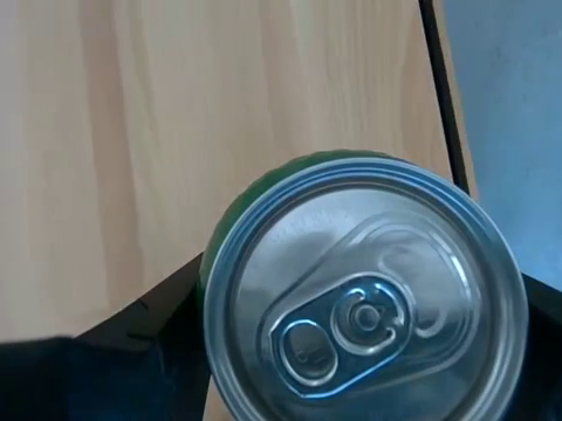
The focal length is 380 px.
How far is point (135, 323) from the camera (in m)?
0.067
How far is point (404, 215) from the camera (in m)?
0.070
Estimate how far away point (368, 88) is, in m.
0.245
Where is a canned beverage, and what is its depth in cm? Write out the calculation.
Pixel: (365, 313)
Endpoints: (201, 285), (522, 285)
Size in pixels = 522 - 201 = 321 px
Physical size ≈ 6.1 cm
Distance from the camera = focal length · physical size / size in pixels = 380 · 6.1 / 321 = 7.2 cm
